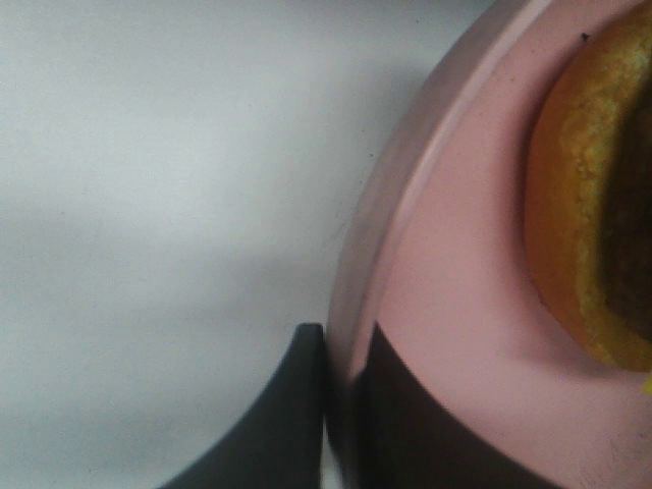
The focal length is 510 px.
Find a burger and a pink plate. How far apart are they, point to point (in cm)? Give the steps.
Burger: at (591, 203), depth ≈ 11.8 cm
Pink plate: at (458, 255), depth ≈ 12.6 cm
Gap across the image ≈ 3.1 cm
Depth gap = 12.6 - 11.8 = 0.8 cm
Straight-line distance = sqrt(gap across the image^2 + depth gap^2) = sqrt(3.1^2 + 0.8^2) = 3.2 cm
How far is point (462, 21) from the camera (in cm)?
24.5
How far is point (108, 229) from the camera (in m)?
0.181
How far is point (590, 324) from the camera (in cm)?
12.6
